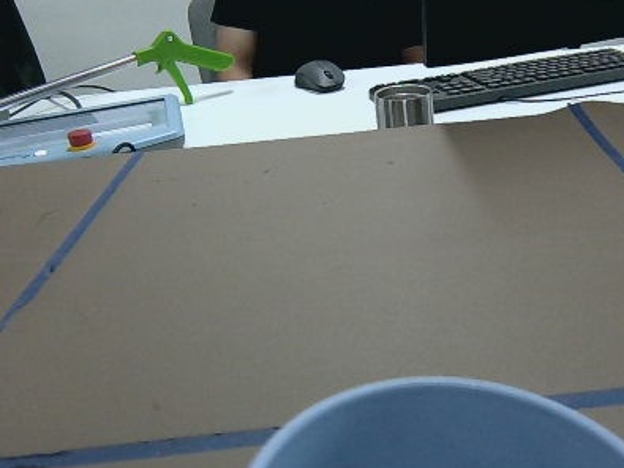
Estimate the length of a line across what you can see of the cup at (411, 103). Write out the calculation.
Real size ≈ 5.4 cm
Endpoints: (377, 107), (432, 102)
Apparent size = √((432 - 377)² + (107 - 102)²) = 55 px
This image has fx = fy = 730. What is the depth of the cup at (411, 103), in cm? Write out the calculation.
Depth = focal length × real size / apparent size = 730 × 5.4 / 55 = 71.7 cm
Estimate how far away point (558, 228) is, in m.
0.464
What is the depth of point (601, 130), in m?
0.627
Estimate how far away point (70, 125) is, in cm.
103.0
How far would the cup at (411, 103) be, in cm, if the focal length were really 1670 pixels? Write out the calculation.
Depth = focal length × real size / apparent size = 1670 × 5.4 / 55 = 164.0 cm
